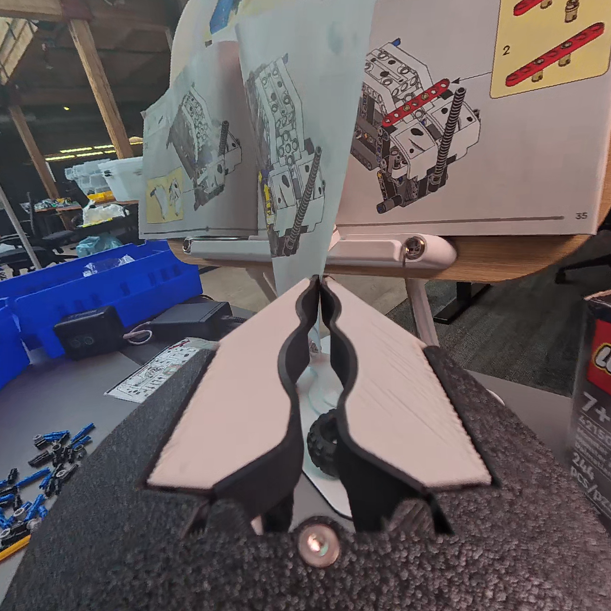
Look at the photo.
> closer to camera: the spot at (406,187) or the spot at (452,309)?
The spot at (406,187).
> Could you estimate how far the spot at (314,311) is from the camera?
126 millimetres.
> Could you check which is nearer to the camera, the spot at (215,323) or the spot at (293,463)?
The spot at (293,463).
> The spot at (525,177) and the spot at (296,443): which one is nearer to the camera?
The spot at (296,443).
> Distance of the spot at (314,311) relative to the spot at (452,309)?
1886 millimetres.
